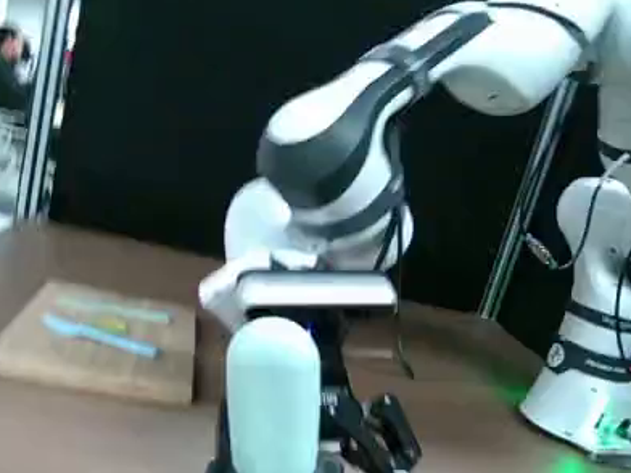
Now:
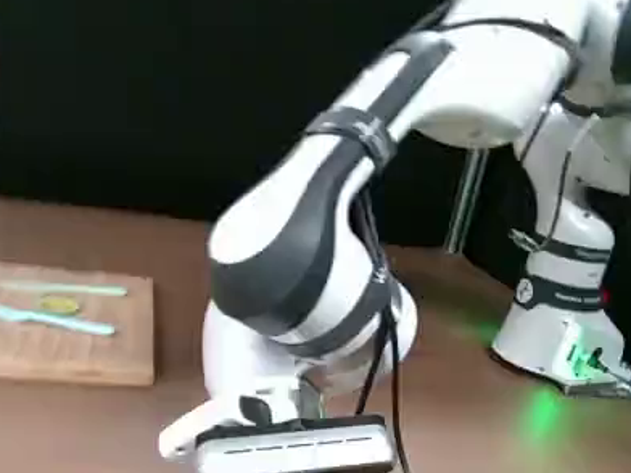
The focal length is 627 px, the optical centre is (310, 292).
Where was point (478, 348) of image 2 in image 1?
[506, 408]
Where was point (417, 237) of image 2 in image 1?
[452, 300]
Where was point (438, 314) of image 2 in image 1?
[468, 369]
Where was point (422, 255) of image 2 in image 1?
[455, 315]
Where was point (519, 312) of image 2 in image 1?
[548, 376]
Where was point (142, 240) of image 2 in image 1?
[188, 276]
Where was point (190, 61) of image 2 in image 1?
[250, 114]
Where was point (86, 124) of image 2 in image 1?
[147, 164]
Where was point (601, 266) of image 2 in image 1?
out of view
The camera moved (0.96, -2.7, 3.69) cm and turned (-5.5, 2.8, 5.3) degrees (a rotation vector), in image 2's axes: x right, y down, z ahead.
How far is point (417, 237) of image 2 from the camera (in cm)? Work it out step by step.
Match in image 1: (452, 300)
Lens distortion: small
Without the rotation = (452, 300) rotated by (5.5, -2.8, -5.3) degrees = (418, 228)
Parallax in y = 228 − 237 = -9 px, too small to triangulate
Depth by eye ≈ 156.0 cm
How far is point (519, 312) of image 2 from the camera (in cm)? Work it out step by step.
Match in image 1: (548, 376)
Lens distortion: small
Without the rotation = (548, 376) rotated by (5.5, -2.8, -5.3) degrees = (516, 294)
Parallax in y = 294 − 312 = -18 px
Pixels from centre = 294 − 292 = 2 px
Depth = (focal length × move down − pixels from centre × move ahead) / parallax = (627 × (-2.7) − 2 × 3.69) / (-18) = (-1692.9 − 7.38) / (-18) = -1700.28 / (-18) = 94.5 cm
